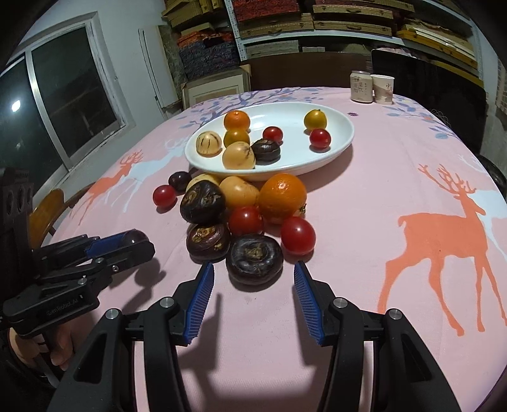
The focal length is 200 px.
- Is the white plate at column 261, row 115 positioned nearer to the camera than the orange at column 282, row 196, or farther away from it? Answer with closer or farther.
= farther
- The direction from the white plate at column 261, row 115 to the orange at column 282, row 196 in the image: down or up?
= down
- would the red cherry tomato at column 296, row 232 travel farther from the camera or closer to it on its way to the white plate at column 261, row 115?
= farther
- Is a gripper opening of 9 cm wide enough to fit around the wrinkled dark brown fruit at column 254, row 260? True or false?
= true
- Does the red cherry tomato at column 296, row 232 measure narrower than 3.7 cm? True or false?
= true
